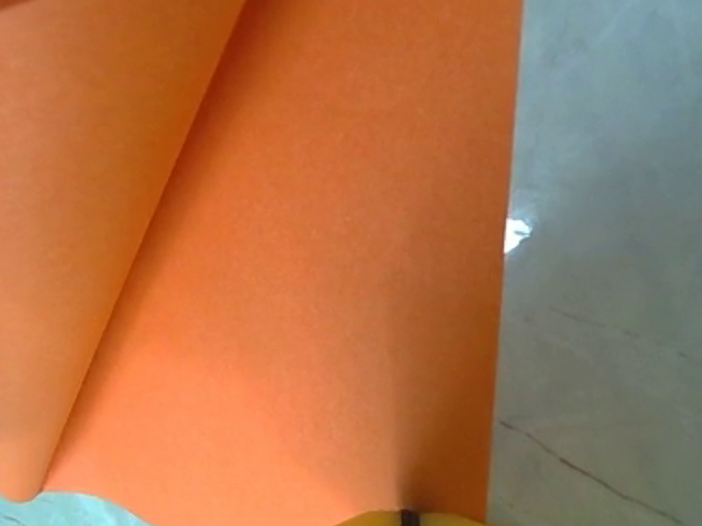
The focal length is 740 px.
In terms of depth, which comes first from the camera: the point at (331, 73) or the point at (224, 299)?
1: the point at (331, 73)
2: the point at (224, 299)
Answer: 1: the point at (331, 73)
Tell me the distance between the camera and the point at (592, 444).
1: 12.2 in
2: 5.8 in
3: 2.7 in
4: 25.9 in
Answer: 3: 2.7 in
Distance of the point at (331, 73) relative to the point at (224, 299)?
1: 1.4 in
2: 3.7 in
3: 2.3 in
4: 5.9 in
Answer: 1: 1.4 in
How far away does the point at (609, 424) sit from the point where this was shot?
1: 1.0 in
2: 1.6 in
3: 2.6 in
Answer: 3: 2.6 in
What's the depth to the point at (365, 58)?
1: 2.5 in
2: 5.6 in
3: 3.7 in
4: 8.3 in
Answer: 1: 2.5 in
How far from the camera would you say the point at (210, 110) is?
1: 1.5 in
2: 3.0 in
3: 0.7 in
Answer: 2: 3.0 in
How far does the point at (480, 502) lie from the point of view of this shot?
1: 5.6 in
2: 1.1 in
3: 1.9 in
4: 3.2 in
Answer: 4: 3.2 in
